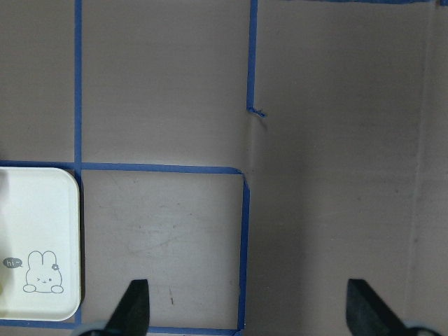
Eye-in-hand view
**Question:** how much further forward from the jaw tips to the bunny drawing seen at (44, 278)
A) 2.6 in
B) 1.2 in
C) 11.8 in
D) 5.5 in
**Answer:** C) 11.8 in

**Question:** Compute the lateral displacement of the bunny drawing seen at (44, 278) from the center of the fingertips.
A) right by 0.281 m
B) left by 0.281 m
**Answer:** B) left by 0.281 m

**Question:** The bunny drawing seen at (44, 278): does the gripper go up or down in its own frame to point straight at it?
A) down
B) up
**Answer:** A) down

